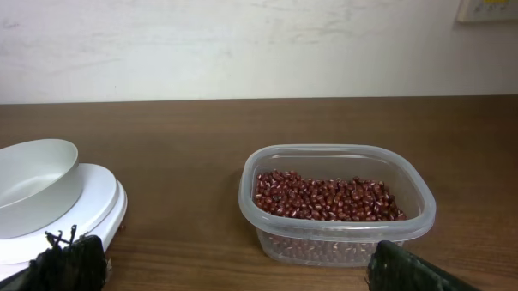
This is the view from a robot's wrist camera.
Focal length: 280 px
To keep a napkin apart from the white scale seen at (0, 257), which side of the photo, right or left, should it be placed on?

right

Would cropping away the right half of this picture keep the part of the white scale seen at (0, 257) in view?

yes

